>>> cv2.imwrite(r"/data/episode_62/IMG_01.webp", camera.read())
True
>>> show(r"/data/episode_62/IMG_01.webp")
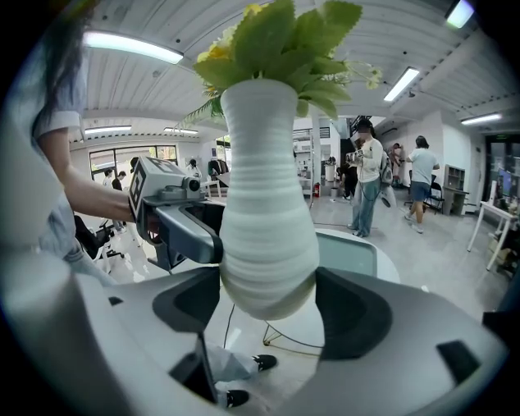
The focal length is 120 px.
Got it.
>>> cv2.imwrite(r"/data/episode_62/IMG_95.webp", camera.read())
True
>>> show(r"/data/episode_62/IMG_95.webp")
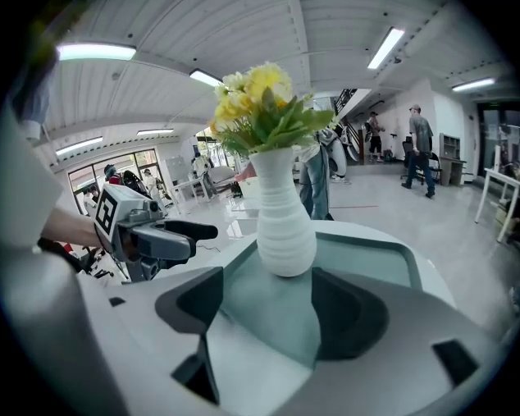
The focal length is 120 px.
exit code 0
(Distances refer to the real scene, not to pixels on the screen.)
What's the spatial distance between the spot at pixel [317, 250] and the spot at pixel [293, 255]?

roughly 0.3 ft

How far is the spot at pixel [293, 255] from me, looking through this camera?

roughly 0.6 ft

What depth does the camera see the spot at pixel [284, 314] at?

roughly 0.5 ft

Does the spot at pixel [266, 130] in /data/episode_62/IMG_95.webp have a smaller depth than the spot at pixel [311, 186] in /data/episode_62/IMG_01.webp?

yes

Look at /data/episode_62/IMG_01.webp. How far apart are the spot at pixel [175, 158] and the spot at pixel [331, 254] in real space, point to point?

roughly 21.2 ft

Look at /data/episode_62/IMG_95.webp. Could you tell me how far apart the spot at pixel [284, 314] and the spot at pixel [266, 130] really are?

roughly 0.8 ft

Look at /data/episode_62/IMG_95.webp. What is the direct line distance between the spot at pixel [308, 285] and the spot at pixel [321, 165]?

roughly 3.9 ft

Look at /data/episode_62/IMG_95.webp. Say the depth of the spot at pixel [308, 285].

roughly 0.6 ft

